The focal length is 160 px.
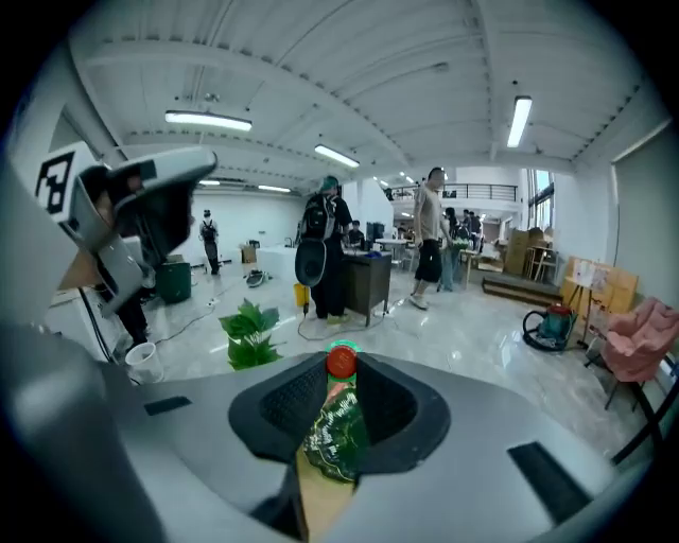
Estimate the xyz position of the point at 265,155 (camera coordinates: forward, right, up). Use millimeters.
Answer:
(3089, -1760, 2798)

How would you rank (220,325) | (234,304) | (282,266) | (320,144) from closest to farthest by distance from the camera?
1. (220,325)
2. (234,304)
3. (320,144)
4. (282,266)

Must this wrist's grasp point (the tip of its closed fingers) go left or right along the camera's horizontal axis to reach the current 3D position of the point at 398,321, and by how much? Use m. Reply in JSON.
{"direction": "right", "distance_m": 0.666}

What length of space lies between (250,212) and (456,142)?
6.317 metres

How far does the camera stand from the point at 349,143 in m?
2.820

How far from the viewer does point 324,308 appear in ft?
5.945

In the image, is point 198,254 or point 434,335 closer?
point 434,335

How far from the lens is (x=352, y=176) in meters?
4.485

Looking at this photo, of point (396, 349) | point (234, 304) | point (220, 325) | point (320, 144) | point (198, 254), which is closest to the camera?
point (396, 349)

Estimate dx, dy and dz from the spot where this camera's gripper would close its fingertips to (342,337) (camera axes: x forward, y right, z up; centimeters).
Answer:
(138.0, 2.3, -56.2)

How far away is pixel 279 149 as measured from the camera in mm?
2904

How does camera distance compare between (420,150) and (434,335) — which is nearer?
(434,335)

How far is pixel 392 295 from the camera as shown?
2488 mm

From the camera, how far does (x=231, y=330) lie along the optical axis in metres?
0.410

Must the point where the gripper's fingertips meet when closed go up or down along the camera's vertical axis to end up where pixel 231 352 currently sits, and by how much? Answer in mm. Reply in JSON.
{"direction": "down", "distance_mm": 187}

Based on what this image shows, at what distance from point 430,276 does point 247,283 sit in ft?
10.150

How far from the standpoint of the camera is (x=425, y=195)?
5.627 feet

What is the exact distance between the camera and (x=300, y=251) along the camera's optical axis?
4.994 ft

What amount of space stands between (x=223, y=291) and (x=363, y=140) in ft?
13.028

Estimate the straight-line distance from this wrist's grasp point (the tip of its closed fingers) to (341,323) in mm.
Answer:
1690

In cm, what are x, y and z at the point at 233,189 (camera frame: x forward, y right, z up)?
(454.2, -363.9, 289.6)

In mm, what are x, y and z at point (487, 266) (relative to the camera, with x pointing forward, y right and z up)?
(3053, 3505, 172)

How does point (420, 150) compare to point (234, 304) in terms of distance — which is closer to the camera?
point (234, 304)

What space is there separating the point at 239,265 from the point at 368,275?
4644 mm

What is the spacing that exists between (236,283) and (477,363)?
3904 mm

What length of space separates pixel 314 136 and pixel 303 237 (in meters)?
2.479

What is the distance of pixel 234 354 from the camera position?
15.95 inches
